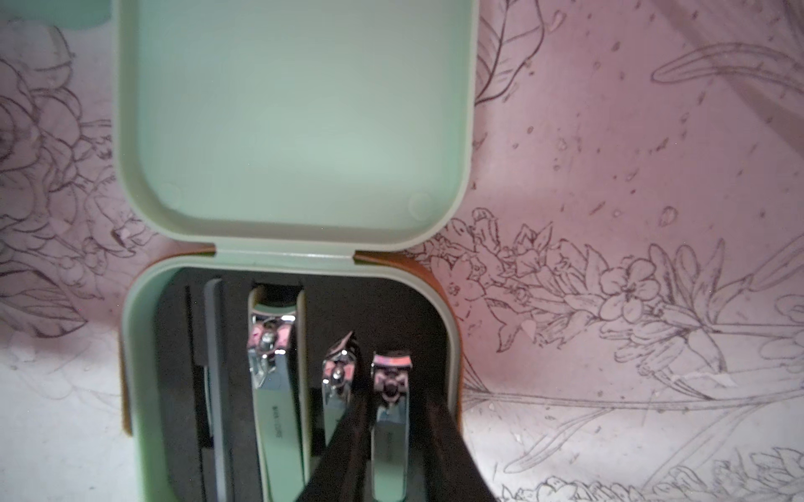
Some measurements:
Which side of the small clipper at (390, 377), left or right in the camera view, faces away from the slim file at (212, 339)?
Right

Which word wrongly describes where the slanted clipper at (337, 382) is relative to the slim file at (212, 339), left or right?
Left

